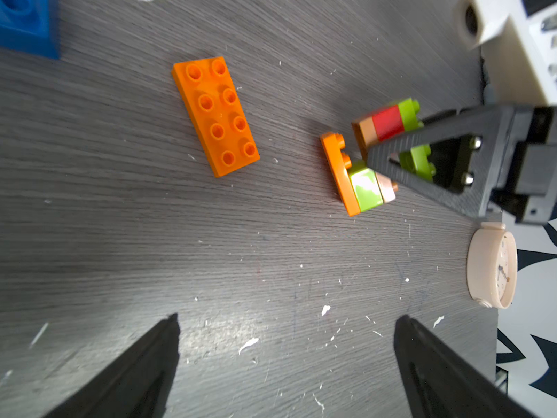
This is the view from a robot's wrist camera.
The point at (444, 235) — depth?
343mm
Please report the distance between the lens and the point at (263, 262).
175mm
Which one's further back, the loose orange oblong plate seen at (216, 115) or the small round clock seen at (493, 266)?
the small round clock
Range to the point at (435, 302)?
332mm
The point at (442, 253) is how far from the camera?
340mm
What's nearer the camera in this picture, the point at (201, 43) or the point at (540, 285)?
the point at (201, 43)
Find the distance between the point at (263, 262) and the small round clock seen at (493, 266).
398mm
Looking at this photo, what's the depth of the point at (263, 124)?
172mm
